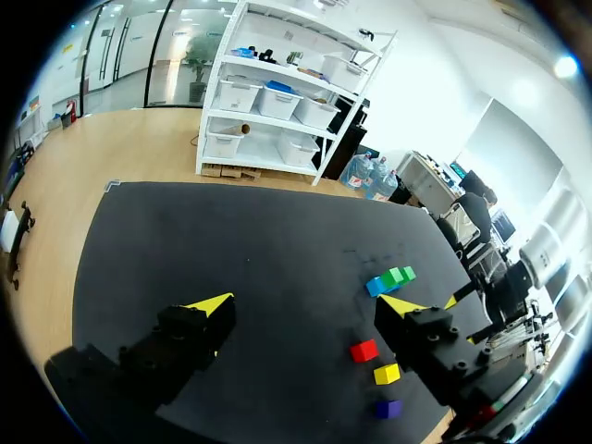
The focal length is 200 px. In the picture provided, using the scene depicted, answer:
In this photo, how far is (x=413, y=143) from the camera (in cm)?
235.5

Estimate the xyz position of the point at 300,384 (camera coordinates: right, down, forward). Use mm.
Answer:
(-6, 218, 203)

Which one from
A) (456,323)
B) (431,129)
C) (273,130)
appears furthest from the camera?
(431,129)

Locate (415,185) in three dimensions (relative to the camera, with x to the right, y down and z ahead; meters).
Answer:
(1.922, -0.704, 2.935)

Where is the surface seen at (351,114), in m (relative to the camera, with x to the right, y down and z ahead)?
(0.393, -0.932, 1.399)

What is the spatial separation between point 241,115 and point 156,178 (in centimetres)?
84.1

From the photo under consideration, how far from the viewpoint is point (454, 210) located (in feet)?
4.877

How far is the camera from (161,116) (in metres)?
1.792

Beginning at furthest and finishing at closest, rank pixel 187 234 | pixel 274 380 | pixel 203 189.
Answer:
pixel 203 189
pixel 187 234
pixel 274 380

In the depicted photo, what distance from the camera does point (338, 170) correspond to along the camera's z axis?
2040 mm

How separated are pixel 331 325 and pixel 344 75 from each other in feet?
5.011

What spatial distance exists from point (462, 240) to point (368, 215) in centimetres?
149.7

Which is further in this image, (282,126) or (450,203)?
(450,203)

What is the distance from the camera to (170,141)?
60.22 inches

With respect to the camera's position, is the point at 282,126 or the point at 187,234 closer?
the point at 187,234

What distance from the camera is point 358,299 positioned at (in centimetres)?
34.2

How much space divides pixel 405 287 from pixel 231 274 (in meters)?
0.392

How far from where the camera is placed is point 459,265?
0.646 m

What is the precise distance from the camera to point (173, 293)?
21.6 centimetres

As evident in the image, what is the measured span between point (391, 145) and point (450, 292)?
7.913 ft

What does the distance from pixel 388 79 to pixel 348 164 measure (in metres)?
1.227

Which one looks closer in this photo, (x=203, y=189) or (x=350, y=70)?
(x=203, y=189)

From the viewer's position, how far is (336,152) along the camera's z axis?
1.848 metres
